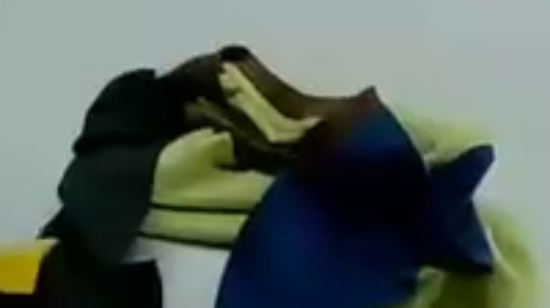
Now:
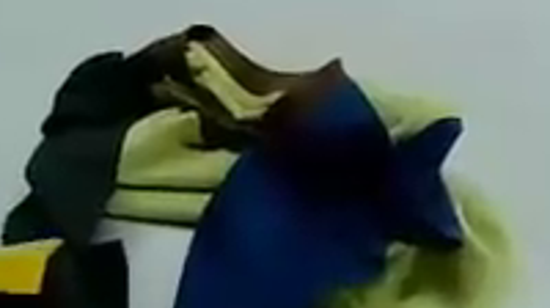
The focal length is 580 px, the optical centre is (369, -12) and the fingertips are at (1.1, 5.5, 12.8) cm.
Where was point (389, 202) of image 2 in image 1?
[421, 227]
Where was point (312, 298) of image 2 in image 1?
out of view
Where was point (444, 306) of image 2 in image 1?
out of view
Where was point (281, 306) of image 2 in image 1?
out of view
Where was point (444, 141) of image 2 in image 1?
[476, 169]
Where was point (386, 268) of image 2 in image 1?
[416, 290]
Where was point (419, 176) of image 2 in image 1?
[451, 203]
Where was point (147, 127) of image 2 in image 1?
[181, 148]
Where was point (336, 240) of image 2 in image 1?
[369, 264]
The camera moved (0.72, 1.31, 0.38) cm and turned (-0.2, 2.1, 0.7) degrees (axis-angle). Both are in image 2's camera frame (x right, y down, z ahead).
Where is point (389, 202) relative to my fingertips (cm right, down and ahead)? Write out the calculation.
In image 1: (421, 227)
Lens distortion: too large to triangulate
Depth by eye ≈ 24.2 cm
Right of the camera ≈ 0.9 cm
Down from the camera ≈ 9.3 cm
From the fingertips = (right, down, depth) - fingertips = (0.9, 9.3, 24.2) - (1.1, 5.5, 12.8) = (-0.2, 3.8, 11.4) cm
Between the fingers? no
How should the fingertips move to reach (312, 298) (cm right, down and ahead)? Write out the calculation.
In image 1: out of view, so can't triangulate
Depth by eye ≈ 21.8 cm
Right of the camera ≈ -2.4 cm
Down from the camera ≈ 13.0 cm
From the fingertips = (right, down, depth) - fingertips = (-2.4, 13.0, 21.8) - (1.1, 5.5, 12.8) = (-3.5, 7.5, 9.0) cm
Between the fingers? no
